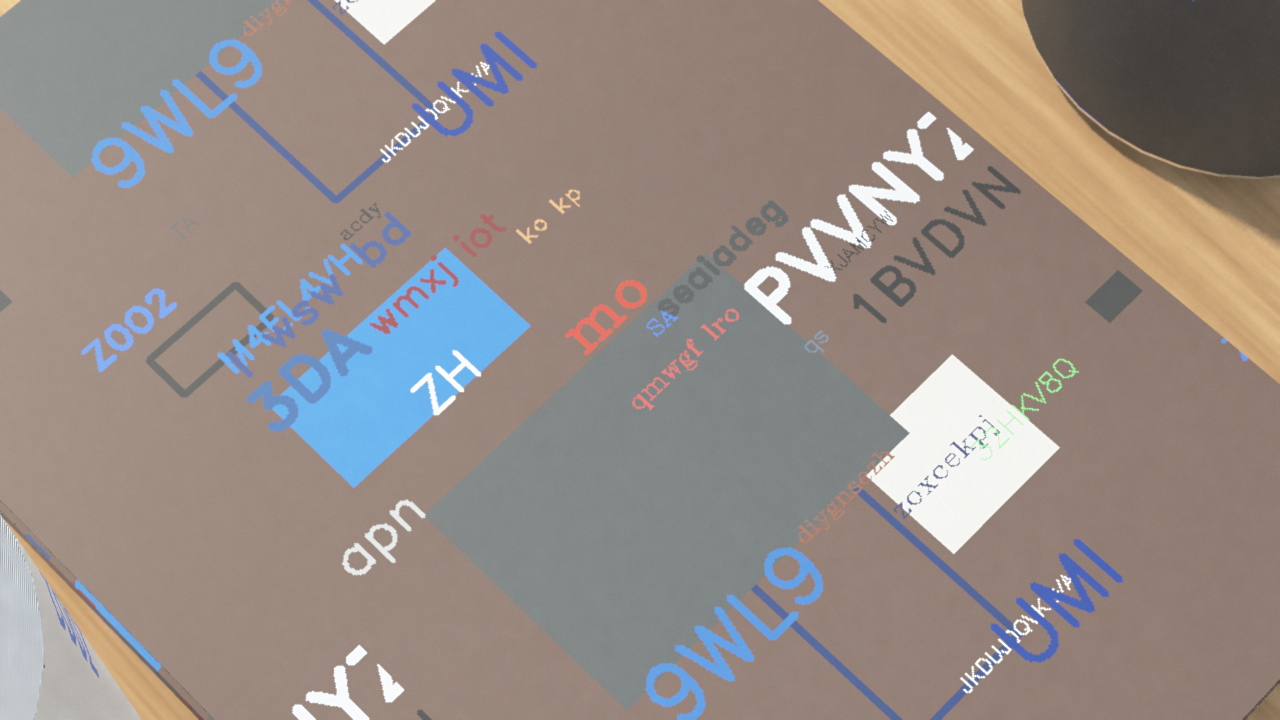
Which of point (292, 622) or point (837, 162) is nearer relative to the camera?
point (292, 622)

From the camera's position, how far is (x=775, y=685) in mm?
403

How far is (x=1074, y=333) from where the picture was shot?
424mm

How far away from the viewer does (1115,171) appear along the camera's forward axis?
44.6 cm

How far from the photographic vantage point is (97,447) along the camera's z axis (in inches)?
16.50

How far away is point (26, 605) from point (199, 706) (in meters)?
0.116

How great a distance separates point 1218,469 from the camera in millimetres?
415

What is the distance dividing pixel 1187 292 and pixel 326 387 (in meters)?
0.139

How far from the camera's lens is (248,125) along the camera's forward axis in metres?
0.441

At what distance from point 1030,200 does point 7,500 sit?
16.8 centimetres

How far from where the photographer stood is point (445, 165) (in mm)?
437

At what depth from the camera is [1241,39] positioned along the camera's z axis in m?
0.401

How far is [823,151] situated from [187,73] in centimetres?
10.5

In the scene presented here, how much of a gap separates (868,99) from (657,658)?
3.97 inches

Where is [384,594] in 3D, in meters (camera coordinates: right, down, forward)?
(-0.039, 0.036, 0.409)

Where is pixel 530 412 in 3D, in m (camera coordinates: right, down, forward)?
(-0.017, 0.008, 0.420)

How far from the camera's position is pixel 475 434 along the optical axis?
1.375 ft

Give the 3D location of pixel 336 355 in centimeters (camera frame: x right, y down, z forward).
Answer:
(-4.8, -0.1, 42.5)
